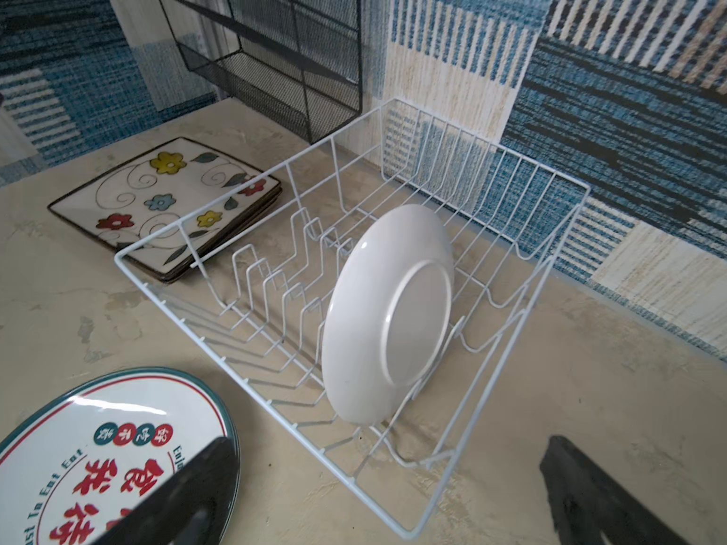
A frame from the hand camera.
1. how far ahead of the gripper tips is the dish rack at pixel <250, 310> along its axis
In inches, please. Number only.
11.0
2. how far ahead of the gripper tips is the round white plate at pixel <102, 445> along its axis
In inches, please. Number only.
5.3
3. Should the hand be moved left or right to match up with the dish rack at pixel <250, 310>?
left
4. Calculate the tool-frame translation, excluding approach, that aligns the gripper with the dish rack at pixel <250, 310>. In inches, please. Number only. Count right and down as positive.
-6.8, 4.9
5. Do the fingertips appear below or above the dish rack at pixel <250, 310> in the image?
below
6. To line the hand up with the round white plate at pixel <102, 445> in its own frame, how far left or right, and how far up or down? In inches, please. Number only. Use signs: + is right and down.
-10.2, 6.7
